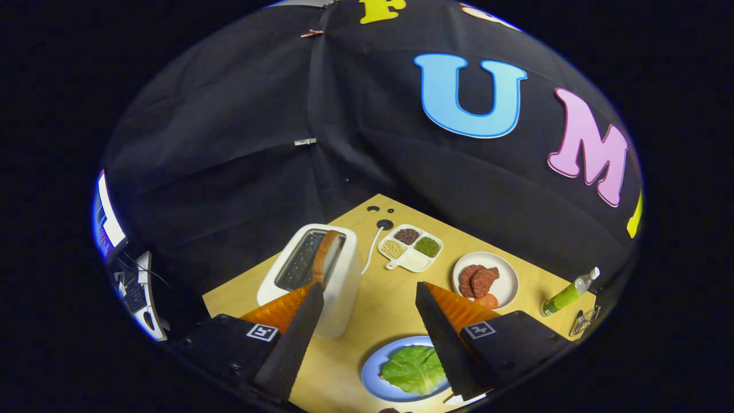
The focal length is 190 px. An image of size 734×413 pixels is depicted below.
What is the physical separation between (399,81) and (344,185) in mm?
654

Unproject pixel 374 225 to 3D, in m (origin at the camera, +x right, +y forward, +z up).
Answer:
(0.009, 0.619, -0.043)

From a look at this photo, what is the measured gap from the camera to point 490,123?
1.266 ft

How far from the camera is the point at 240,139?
556 mm

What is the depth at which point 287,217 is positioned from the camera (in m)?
0.902

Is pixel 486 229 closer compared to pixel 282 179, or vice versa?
pixel 486 229

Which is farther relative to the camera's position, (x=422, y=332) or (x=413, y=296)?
(x=413, y=296)

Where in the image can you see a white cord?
(373, 243)

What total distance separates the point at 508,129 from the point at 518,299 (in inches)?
20.93

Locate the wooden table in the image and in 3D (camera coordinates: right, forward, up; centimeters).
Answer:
(390,310), at (4.0, 36.2, -24.1)

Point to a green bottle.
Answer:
(567, 293)

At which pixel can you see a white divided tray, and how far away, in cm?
(410, 263), 46.9 cm

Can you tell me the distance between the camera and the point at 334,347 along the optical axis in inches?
10.90

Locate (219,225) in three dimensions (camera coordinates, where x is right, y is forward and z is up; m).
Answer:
(-0.666, 0.620, -0.055)

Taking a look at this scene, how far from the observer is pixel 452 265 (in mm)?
472

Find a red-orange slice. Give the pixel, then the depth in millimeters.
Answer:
[488,300], 350 millimeters

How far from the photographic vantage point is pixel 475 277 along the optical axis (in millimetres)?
395

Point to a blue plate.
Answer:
[371,367]

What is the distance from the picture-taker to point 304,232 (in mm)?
351

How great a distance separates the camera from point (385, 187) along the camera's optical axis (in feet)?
2.678

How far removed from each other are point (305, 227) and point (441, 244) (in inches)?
14.96

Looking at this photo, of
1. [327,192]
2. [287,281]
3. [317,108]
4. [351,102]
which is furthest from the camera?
[327,192]

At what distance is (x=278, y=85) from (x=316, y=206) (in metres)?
0.763
